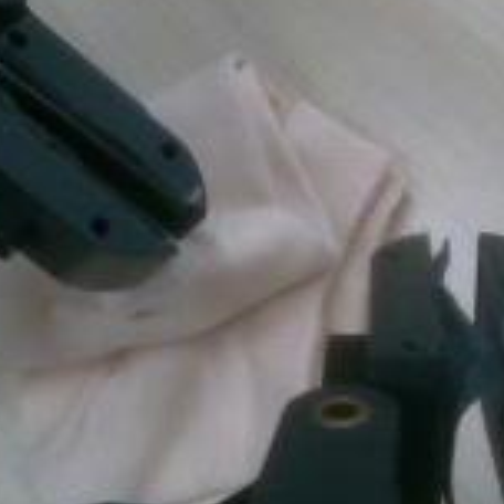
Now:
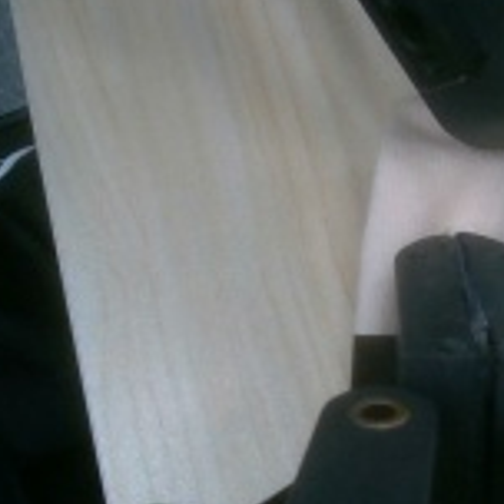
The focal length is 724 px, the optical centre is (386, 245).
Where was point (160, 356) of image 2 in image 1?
out of view
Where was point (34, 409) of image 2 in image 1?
out of view
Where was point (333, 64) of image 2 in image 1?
out of view
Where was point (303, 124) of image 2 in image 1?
out of view
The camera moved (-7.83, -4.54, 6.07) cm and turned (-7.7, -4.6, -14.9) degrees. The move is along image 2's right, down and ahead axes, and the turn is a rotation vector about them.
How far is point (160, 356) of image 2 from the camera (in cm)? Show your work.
Same point in image 1: out of view, so can't triangulate
Estimated depth ≈ 12.6 cm
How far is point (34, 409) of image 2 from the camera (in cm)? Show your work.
Same point in image 1: out of view, so can't triangulate
Estimated depth ≈ 20.9 cm
